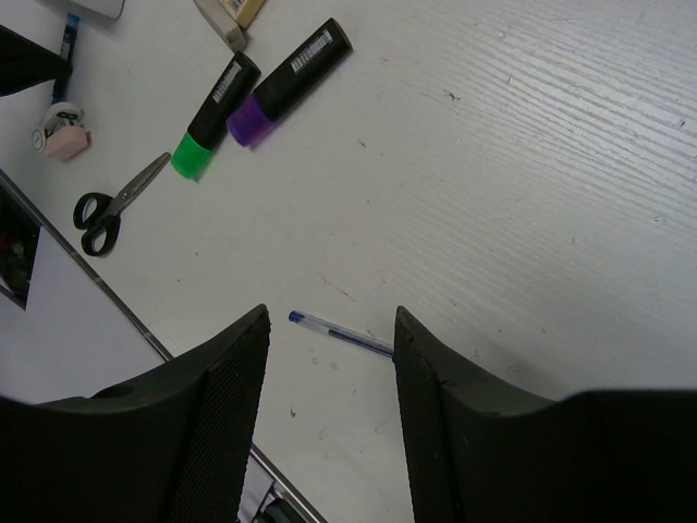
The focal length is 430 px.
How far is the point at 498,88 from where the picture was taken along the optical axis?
229 mm

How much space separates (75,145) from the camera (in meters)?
0.432

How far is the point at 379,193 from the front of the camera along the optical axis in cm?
27.0

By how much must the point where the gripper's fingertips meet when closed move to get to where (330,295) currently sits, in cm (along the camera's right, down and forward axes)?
(-0.6, 0.3, 14.7)

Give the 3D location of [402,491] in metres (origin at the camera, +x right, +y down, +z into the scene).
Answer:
(0.035, 0.147, 0.279)

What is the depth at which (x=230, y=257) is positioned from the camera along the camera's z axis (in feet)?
1.129

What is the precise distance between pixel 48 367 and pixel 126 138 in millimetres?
315

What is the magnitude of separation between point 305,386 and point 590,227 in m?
0.213

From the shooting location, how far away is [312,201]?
0.978 ft

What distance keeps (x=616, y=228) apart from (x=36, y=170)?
0.590 m

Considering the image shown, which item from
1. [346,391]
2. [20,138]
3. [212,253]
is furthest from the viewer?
[20,138]

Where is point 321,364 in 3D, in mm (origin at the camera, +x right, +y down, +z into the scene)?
(-19, 69, 305)

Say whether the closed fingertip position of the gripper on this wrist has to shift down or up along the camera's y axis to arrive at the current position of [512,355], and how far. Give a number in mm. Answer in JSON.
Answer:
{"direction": "down", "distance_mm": 32}

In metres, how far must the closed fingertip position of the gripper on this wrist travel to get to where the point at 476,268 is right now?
0.123

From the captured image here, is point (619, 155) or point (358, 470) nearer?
point (619, 155)

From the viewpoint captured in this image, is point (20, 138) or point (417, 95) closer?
point (417, 95)

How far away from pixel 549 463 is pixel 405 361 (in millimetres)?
71

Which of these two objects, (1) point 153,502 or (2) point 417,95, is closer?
(1) point 153,502

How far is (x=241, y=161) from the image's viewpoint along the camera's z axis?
1.082 feet

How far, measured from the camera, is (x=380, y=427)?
283 mm

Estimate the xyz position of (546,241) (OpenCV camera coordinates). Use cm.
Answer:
(10.3, -1.4, 22.2)

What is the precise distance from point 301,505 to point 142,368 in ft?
0.680

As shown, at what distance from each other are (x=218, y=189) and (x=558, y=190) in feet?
0.818

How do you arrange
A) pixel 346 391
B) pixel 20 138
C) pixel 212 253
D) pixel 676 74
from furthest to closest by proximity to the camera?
1. pixel 20 138
2. pixel 212 253
3. pixel 346 391
4. pixel 676 74

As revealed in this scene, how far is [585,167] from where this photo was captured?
21.0 centimetres

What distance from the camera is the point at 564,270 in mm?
219

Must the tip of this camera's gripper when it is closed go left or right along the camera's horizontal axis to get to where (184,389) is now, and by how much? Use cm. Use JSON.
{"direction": "left", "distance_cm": 2.4}
